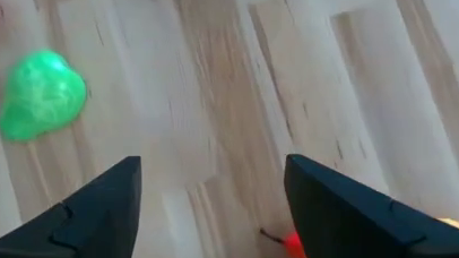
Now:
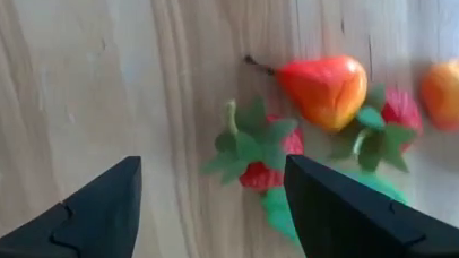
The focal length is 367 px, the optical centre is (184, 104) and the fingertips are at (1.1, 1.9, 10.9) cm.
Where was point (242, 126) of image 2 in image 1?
out of view
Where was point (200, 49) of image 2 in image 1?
[226, 226]
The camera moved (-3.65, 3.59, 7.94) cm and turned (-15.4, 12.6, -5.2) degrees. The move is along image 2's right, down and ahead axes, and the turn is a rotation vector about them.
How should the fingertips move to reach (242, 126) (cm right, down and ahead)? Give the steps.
In image 1: out of view, so can't triangulate
Estimated depth ~ 14.8 cm
Right of the camera = (x - centre x) * depth / focal length = (242 - 184) * 14.8 / 367 = 2.3 cm
Down from the camera = (y - centre y) * depth / focal length = (126 - 104) * 14.8 / 367 = 0.9 cm
Offset = (right, down, depth) - fingertips = (2.3, 0.9, 14.8) - (1.1, 1.9, 10.9) = (1.2, -1.0, 3.9) cm
Between the fingers? no
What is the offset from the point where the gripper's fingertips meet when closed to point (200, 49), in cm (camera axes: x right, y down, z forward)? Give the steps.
In image 1: (226, 226)
Lens distortion: small
Without the rotation = (226, 226) rotated by (15.4, -12.6, 5.2) degrees = (138, 123)
Disparity in y = 123 - 49 = 74 px
Pixels from centre = 123 - 104 = 19 px
Depth = (focal length * move down - pixels from centre * move ahead) / disparity = (367 * 3.59 - 19 * 7.94) / 74 = (1317.53 - 150.86) / 74 = 1166.67 / 74 = 15.8 cm
Right of the camera = (x - centre x) * depth / focal length = (200 - 184) * 15.8 / 367 = 0.7 cm
Down from the camera = (y - centre y) * depth / focal length = (49 - 104) * 15.8 / 367 = -2.4 cm
Offset = (right, down, depth) - fingertips = (0.7, -2.4, 15.8) - (1.1, 1.9, 10.9) = (-0.4, -4.3, 4.9) cm
Between the fingers? no
